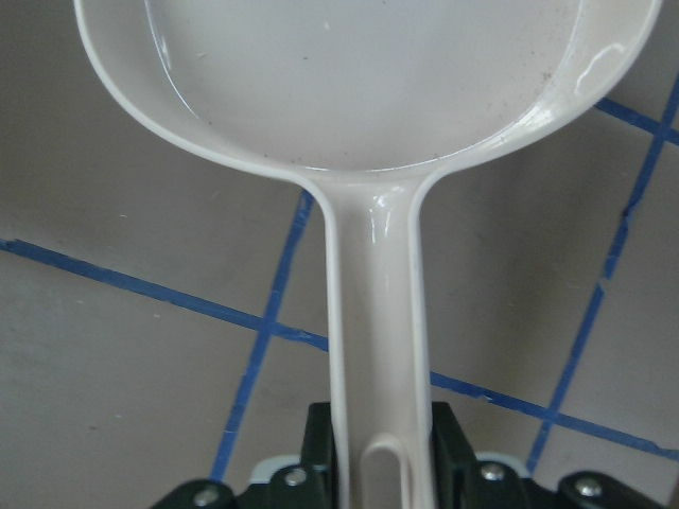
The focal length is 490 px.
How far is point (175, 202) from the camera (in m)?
0.335
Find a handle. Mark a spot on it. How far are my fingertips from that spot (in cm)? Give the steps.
Where the fingertips would meet: pixel (377, 432), depth ~ 16.0 cm
Handle: pixel (380, 400), depth ~ 14.7 cm
Ahead = object depth - fingertip depth = 14.7 - 16.0 = -1.3 cm
Right of the fingertips ~ 0.0 cm
Down from the fingertips ~ -1.4 cm
Straight-line distance = sqrt(ahead**2 + right**2 + down**2) = sqrt((-1.3)**2 + 0.0**2 + (-1.4)**2) = 1.9 cm
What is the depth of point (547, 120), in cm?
16.8
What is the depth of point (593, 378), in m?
0.395
